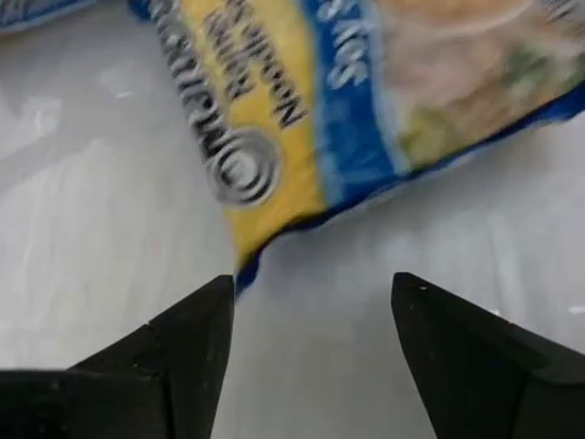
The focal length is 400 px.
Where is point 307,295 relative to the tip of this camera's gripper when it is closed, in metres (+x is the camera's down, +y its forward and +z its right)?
(0.005, 0.015, 0.000)

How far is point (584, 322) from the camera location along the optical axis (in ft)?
0.342

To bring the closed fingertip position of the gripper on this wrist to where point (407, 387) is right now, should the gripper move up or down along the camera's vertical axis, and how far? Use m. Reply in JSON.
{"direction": "down", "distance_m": 0.028}

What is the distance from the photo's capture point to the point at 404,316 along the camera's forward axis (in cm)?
9.8

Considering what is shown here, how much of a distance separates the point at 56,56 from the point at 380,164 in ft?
0.582

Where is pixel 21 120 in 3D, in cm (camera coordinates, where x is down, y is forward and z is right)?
(-4.8, 18.3, -13.2)

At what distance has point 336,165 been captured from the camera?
0.104m

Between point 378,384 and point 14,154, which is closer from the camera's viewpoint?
point 378,384

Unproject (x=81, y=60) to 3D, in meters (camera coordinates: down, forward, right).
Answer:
(-0.076, 0.183, -0.102)

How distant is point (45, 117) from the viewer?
17.9 centimetres

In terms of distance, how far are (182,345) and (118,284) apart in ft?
0.303

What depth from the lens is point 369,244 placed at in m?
0.124

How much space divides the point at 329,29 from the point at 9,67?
18.1 centimetres

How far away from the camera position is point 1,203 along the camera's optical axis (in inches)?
6.77

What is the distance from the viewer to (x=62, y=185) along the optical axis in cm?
16.5

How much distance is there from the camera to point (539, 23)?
99 mm

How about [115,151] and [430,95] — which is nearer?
[430,95]

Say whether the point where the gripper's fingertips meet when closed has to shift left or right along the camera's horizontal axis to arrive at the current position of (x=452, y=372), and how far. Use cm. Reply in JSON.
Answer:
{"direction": "right", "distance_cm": 2.6}

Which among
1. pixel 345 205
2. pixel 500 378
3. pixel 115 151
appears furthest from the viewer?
pixel 115 151

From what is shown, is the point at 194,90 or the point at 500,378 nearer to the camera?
the point at 500,378

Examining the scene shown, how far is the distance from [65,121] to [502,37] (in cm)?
17.4

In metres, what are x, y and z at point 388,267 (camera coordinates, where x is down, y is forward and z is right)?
(0.015, 0.121, 0.029)

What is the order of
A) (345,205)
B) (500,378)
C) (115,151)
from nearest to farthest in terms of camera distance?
(500,378), (345,205), (115,151)

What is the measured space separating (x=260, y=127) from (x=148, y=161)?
6.6cm

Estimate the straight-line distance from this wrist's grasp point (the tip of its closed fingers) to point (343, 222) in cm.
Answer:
2.8

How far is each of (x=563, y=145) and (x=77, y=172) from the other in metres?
0.178

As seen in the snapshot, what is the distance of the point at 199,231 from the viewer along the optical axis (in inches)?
5.56
